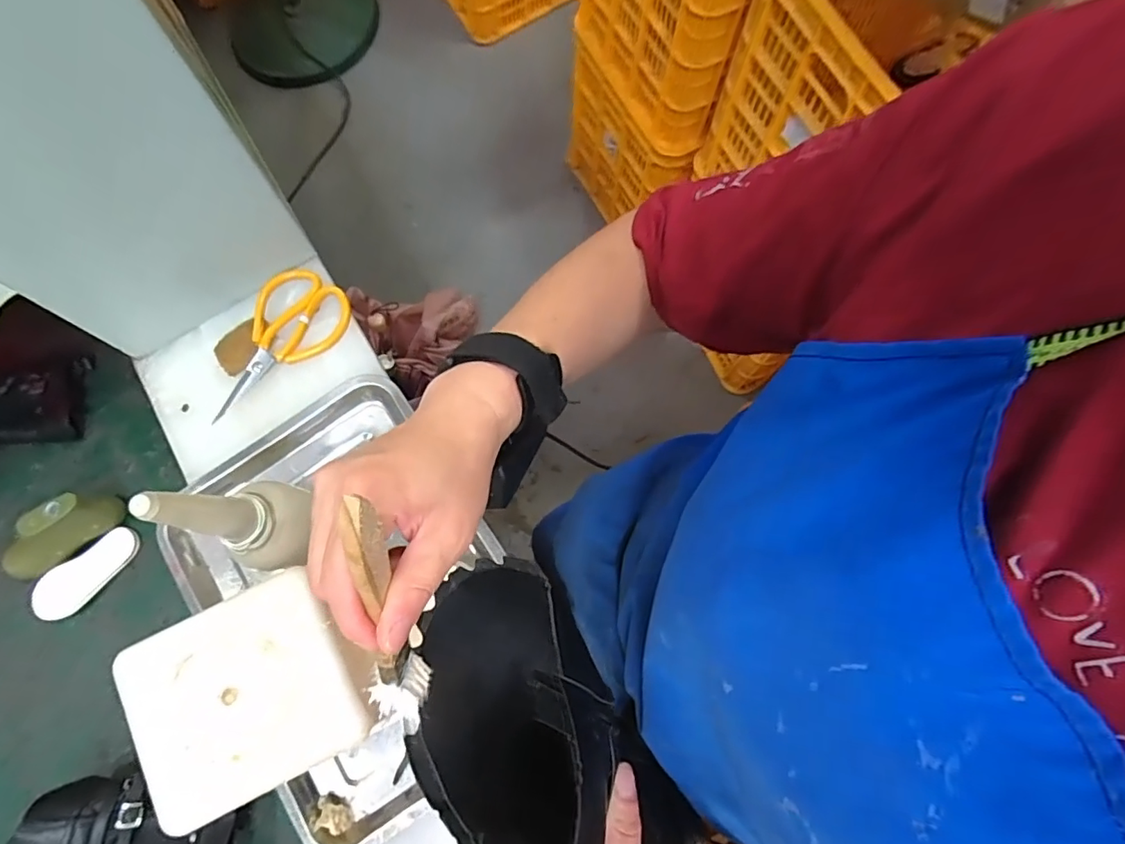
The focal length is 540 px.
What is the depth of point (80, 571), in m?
0.607
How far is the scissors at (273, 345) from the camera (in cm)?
58.0
